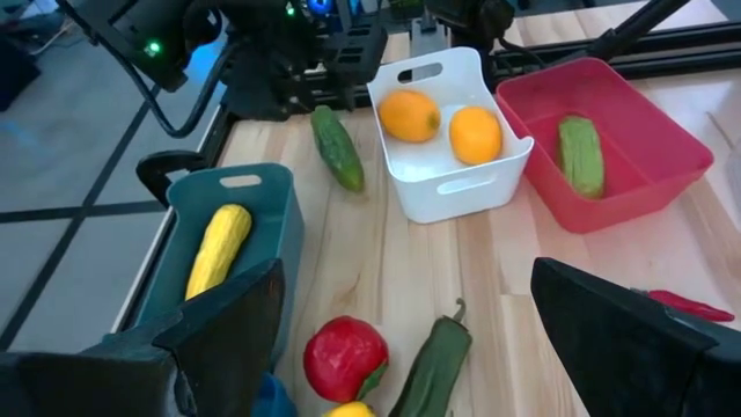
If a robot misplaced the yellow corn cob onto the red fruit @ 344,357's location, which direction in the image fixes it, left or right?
Left.
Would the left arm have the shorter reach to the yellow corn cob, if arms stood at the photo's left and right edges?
Yes.
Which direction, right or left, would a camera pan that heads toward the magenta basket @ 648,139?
Right.
